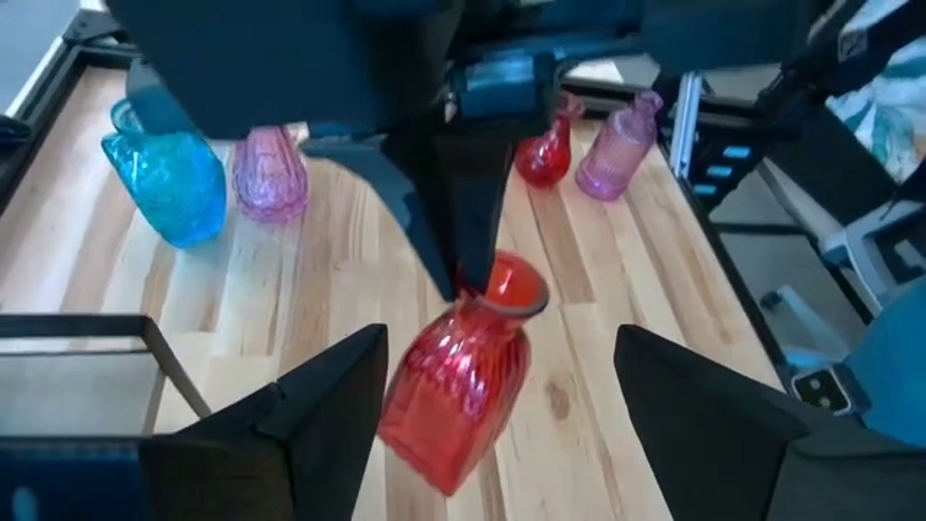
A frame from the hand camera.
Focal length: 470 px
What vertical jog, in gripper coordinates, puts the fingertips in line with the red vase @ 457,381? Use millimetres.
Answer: You'd move 53 millimetres down.
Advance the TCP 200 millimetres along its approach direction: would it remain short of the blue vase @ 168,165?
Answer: Yes.
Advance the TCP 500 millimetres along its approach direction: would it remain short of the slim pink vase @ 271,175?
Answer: No.
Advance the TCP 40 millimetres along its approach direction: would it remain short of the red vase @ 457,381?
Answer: Yes.
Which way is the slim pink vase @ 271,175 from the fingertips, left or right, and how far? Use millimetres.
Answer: Close to 189 millimetres left.
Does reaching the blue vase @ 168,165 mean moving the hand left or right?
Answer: Left.
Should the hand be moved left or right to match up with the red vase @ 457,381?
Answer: Left, that's it.
